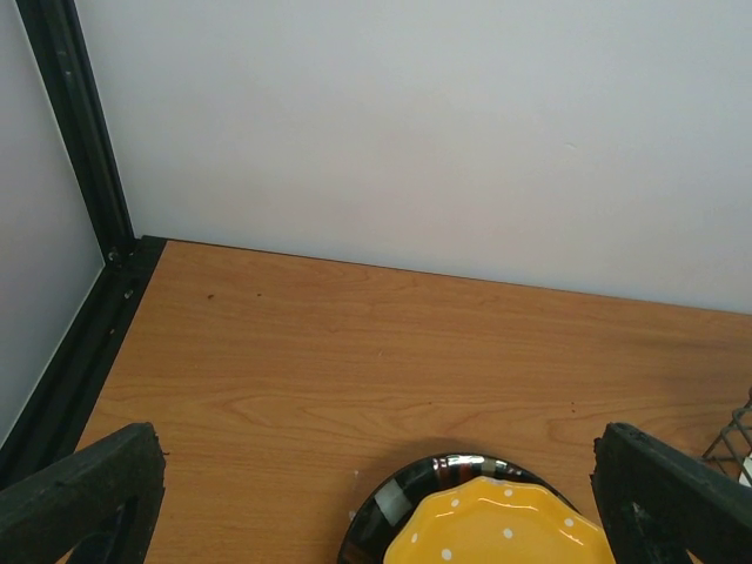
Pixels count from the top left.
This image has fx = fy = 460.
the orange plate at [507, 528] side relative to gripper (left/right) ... Right.
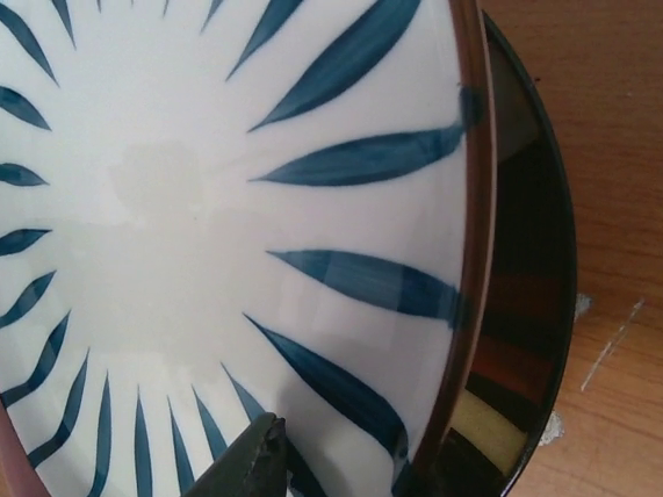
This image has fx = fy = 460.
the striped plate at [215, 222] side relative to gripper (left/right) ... Left.
